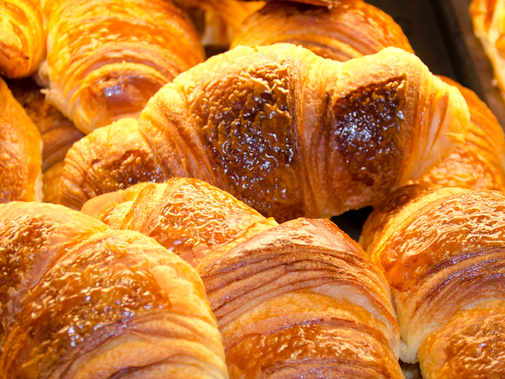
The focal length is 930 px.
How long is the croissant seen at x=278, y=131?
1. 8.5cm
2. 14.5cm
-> 2
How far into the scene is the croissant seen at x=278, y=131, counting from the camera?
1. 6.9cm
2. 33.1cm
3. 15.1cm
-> 2
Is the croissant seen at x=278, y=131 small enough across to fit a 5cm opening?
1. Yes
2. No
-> 2
